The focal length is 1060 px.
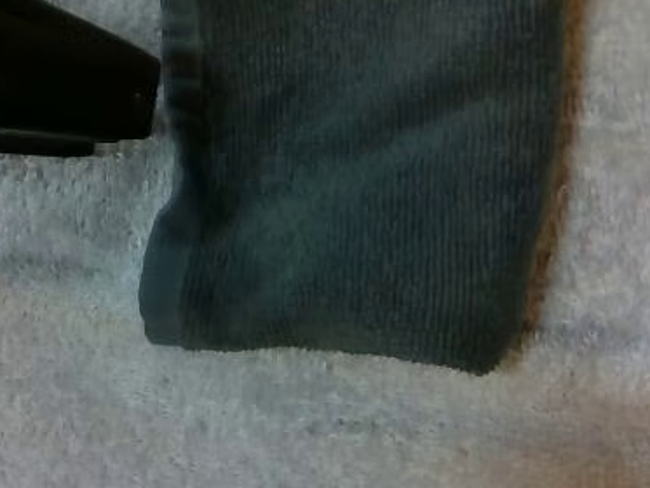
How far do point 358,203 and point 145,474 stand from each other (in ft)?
0.373

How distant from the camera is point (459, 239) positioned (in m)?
0.285

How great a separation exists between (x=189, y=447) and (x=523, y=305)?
0.113 meters

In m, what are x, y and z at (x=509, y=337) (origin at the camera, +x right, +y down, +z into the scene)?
(0.050, 0.026, 0.290)

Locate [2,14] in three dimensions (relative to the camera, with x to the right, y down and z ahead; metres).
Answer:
(-0.080, -0.057, 0.267)

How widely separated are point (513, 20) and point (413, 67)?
28 millimetres

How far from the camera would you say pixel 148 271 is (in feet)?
1.030

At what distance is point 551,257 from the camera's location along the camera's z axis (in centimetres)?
29.9

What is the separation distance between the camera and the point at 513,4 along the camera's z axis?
0.287 m

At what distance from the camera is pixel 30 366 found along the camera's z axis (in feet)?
1.141

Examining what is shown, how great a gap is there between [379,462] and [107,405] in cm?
9.2

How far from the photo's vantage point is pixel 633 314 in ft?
0.959

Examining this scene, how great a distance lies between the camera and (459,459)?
0.302 meters

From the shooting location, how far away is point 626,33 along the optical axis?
297 millimetres

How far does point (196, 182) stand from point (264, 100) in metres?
0.031

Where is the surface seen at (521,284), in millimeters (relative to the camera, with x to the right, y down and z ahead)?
(53, 11, 290)

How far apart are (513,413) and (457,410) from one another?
0.016 metres

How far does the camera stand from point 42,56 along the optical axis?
274 millimetres
